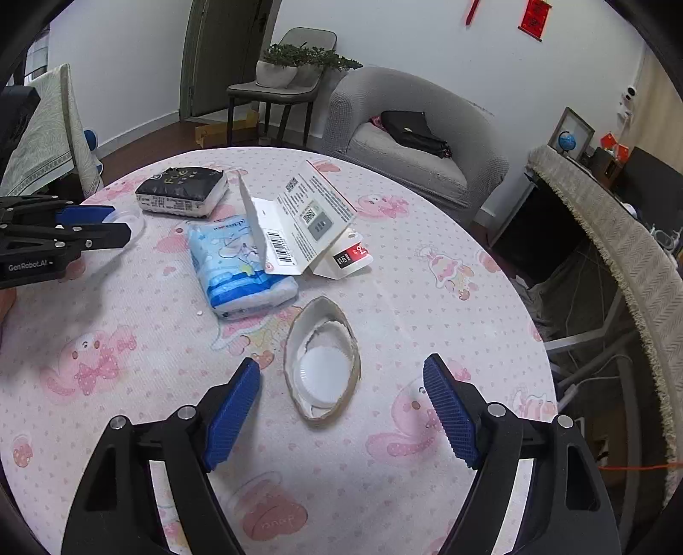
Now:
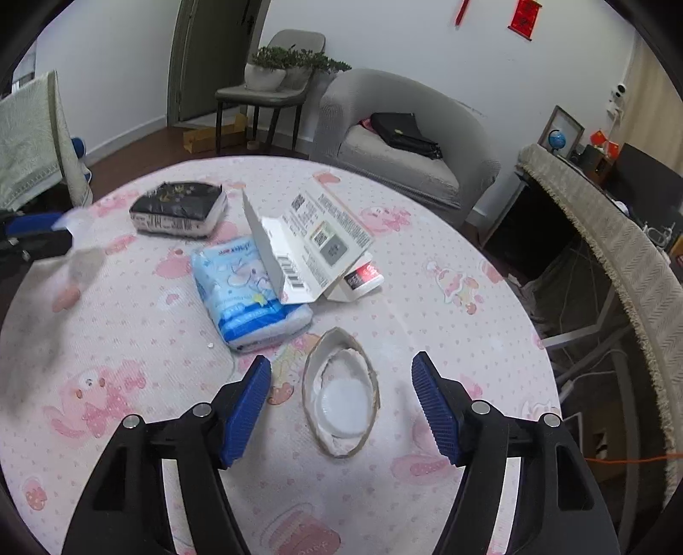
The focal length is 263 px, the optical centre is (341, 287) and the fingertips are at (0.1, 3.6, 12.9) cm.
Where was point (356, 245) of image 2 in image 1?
[341, 220]
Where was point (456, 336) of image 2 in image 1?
[446, 319]
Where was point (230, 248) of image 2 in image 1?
[225, 225]
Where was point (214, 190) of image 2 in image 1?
[215, 174]
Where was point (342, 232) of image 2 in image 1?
[328, 209]
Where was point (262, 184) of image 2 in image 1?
[263, 172]
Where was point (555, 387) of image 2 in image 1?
[552, 382]
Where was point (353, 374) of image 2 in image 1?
[336, 345]
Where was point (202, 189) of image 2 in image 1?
[204, 173]
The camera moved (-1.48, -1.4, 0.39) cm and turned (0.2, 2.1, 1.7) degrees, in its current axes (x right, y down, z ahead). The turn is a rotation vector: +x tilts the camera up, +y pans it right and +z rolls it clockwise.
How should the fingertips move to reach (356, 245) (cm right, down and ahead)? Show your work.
Same point in image 1: (341, 220)
Lens distortion: small
Without the rotation = (341, 220) rotated by (-0.2, -2.1, -1.7) degrees = (329, 221)
Disparity in x = 329 - 356 = -27 px
Pixels from centre = 329 - 341 = -12 px
Depth = (focal length * move right - pixels from centre * move ahead) / disparity = (263 * (-1.48) - (-12) * 0.39) / (-27) = (-389.24 - (-4.68)) / (-27) = -384.56 / (-27) = 14.2 cm
Right of the camera = (x - centre x) * depth / focal length = (356 - 341) * 14.2 / 263 = 0.8 cm
Down from the camera = (y - centre y) * depth / focal length = (245 - 287) * 14.2 / 263 = -2.3 cm
Offset = (right, down, depth) - fingertips = (0.8, -2.3, 14.2) - (0.1, 3.6, 12.9) = (0.7, -5.9, 1.3) cm
Between the fingers? no
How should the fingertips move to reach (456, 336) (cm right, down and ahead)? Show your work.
Same point in image 1: (446, 319)
Lens distortion: too large to triangulate
Estimated depth ~ 17.9 cm
Right of the camera ~ 8.6 cm
Down from the camera ~ 3.6 cm
Offset = (right, down, depth) - fingertips = (8.6, 3.6, 17.9) - (0.1, 3.6, 12.9) = (8.5, 0.0, 5.0) cm
Between the fingers? no
